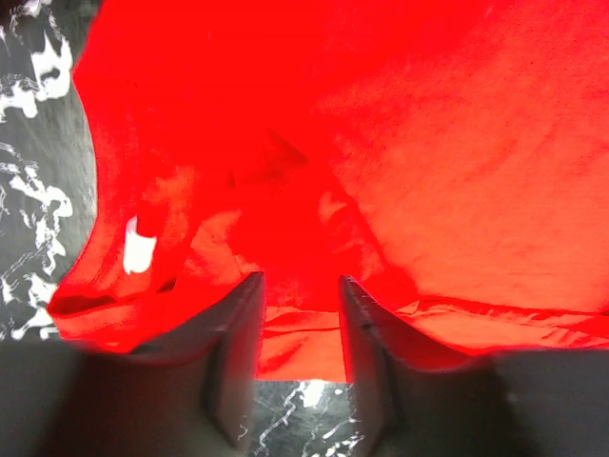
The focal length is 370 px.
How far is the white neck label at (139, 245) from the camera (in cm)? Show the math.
Real span: about 1.6 cm
Edges: (125, 245), (154, 247)
Span in pixels = sqrt((154 - 125)^2 + (247 - 245)^2) = 29 px
Depth = focal length * real span / span in pixels = 370 * 1.6 / 29 = 20.4 cm
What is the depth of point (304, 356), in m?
0.303
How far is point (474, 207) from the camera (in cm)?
26.8
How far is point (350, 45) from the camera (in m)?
0.193
